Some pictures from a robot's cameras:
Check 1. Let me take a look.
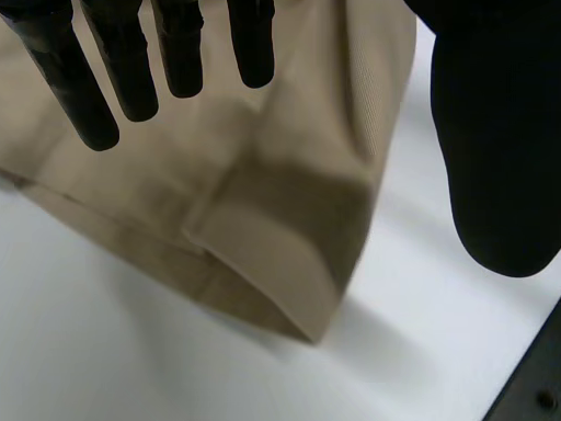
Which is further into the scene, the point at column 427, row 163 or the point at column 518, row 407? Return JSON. {"result": "point at column 427, row 163"}
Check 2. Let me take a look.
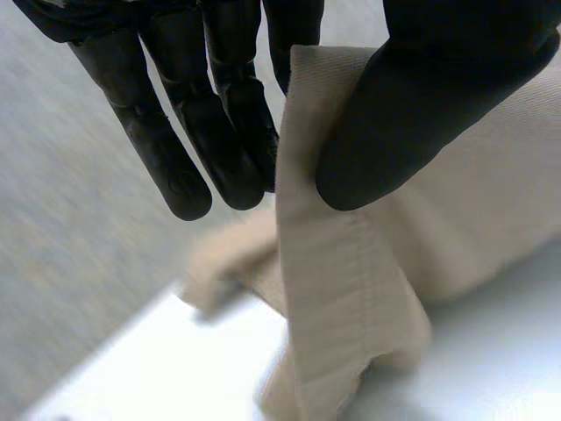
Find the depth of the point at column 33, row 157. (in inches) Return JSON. {"result_in": 19.7}
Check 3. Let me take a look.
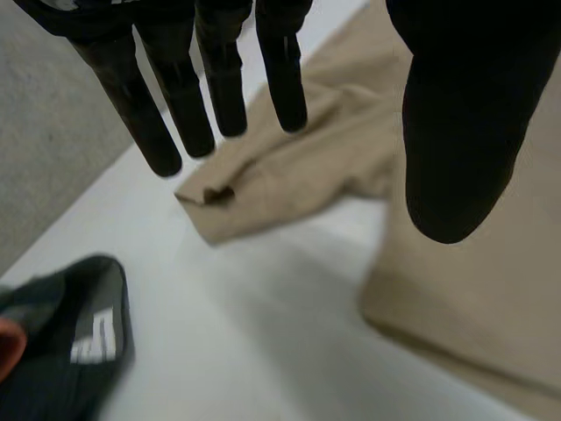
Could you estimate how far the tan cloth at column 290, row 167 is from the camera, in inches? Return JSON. {"result_in": 13.4}
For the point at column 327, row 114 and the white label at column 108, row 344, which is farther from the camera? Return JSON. {"result": "point at column 327, row 114"}
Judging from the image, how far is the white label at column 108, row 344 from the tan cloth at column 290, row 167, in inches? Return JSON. {"result_in": 8.8}
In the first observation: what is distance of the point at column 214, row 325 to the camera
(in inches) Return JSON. {"result_in": 10.0}
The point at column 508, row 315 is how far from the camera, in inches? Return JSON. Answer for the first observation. {"result_in": 10.4}
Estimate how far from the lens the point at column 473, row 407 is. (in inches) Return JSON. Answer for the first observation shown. {"result_in": 9.4}
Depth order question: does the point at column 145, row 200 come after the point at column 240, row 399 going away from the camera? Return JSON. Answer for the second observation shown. {"result": true}
